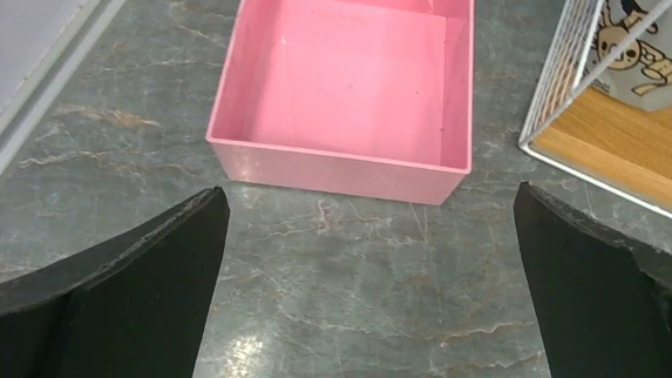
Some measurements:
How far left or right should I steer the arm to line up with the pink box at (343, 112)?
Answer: 0.023 metres left
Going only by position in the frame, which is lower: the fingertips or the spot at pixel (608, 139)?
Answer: The fingertips
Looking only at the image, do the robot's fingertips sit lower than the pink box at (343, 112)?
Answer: Yes
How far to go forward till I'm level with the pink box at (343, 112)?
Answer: About 0.171 metres
